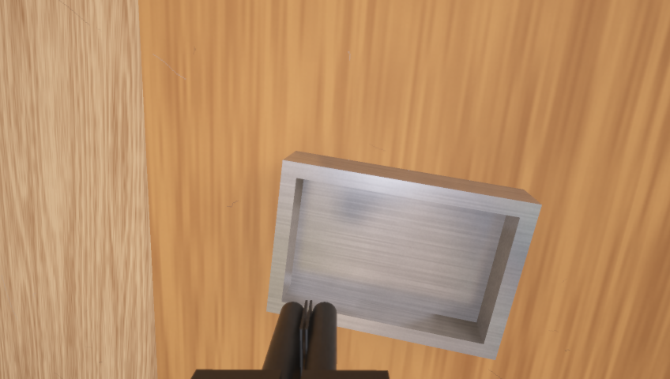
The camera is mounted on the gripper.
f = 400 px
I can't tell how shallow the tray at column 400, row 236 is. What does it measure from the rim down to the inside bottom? 0.017 metres.
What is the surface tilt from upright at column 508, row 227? 0 degrees.
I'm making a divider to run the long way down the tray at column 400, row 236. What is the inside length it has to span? 0.092 metres.
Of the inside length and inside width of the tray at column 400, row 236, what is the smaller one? 0.060 metres.
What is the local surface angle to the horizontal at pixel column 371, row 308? 90 degrees.
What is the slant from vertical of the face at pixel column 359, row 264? 90 degrees.
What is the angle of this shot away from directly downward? 17 degrees.
